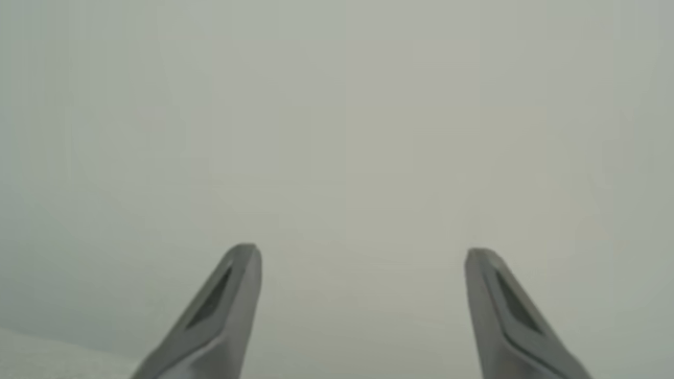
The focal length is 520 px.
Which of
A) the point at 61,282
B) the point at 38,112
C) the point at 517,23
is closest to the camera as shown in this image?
the point at 517,23

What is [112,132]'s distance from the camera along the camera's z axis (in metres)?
0.629

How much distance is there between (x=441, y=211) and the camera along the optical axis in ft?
1.923

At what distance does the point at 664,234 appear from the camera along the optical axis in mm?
548

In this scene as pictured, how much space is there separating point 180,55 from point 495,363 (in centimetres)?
56.7

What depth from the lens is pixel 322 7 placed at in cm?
54.0

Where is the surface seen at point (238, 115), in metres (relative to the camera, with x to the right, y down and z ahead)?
(-0.112, -0.084, 0.593)

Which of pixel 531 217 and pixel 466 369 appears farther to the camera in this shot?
pixel 466 369

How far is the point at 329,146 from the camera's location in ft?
1.920

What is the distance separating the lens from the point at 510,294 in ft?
0.296

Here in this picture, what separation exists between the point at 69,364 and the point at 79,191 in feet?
0.922

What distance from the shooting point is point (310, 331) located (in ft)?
2.190

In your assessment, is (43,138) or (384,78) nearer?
(384,78)

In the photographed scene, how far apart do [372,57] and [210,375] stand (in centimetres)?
50.0

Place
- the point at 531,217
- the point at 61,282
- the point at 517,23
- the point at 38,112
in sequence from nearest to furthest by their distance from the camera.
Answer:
1. the point at 517,23
2. the point at 531,217
3. the point at 38,112
4. the point at 61,282

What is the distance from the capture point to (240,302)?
3.68 inches

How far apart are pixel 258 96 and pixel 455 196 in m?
0.248

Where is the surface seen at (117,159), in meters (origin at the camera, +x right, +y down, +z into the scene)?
(-0.272, -0.037, 0.640)

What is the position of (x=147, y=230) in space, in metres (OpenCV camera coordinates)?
(-0.244, 0.053, 0.664)

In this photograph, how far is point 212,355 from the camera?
0.079 metres

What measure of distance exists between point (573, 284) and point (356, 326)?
266 millimetres

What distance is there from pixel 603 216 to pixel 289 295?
1.253 ft
